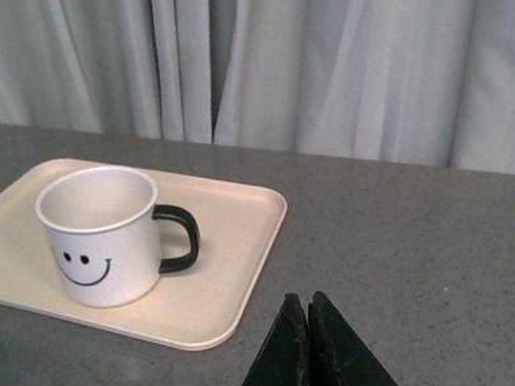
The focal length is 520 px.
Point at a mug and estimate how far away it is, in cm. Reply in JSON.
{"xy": [98, 212], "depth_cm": 46.3}
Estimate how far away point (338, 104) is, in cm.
59.6
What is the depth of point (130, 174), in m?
0.437
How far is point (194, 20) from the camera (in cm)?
57.7
